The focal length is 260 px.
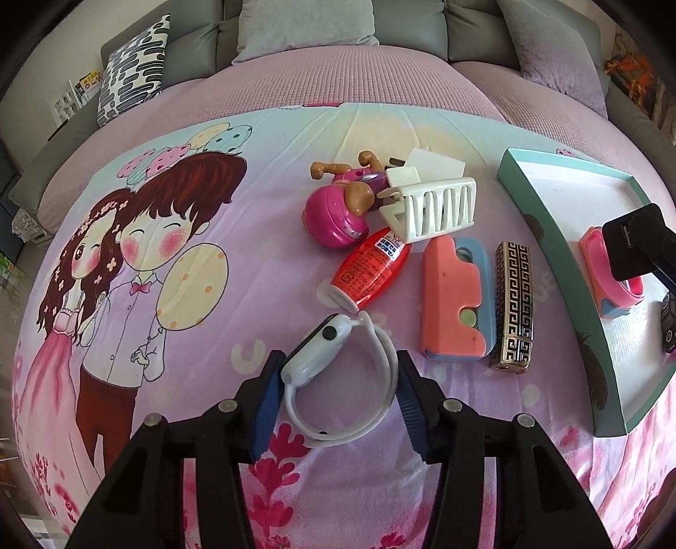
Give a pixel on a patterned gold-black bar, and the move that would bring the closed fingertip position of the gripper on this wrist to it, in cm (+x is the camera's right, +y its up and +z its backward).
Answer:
(513, 308), offset (9.8, 2.5, 1.1)

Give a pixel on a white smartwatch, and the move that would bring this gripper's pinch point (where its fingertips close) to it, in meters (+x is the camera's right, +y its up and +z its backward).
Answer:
[338, 375], offset (0.001, -0.008, 0.004)

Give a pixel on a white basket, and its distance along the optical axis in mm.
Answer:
[435, 208], 123 mm

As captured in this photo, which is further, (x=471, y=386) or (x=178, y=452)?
(x=471, y=386)

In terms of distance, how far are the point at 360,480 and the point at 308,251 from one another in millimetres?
133

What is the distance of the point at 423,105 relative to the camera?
0.274m

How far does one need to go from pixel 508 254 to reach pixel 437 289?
5.9cm

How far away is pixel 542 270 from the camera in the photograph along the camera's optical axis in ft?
0.460

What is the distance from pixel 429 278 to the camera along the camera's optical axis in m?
0.132

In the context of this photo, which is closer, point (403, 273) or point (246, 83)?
point (403, 273)

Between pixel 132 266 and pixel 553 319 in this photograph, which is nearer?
pixel 553 319

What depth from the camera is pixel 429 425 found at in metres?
0.070

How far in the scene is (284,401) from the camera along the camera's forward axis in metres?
0.119

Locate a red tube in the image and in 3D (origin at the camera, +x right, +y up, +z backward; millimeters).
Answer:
[372,270], at (19, 11, -134)

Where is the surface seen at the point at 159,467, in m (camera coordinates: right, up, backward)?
(-0.049, -0.049, -0.047)

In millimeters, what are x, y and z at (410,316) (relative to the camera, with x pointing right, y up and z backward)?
(40, -14, -138)

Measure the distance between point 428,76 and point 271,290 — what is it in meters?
0.458

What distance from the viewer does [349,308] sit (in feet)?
0.442

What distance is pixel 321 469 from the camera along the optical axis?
104 mm

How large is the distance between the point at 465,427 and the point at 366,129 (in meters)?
0.249

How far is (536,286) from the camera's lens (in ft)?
0.446

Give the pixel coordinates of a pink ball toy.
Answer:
(338,210)
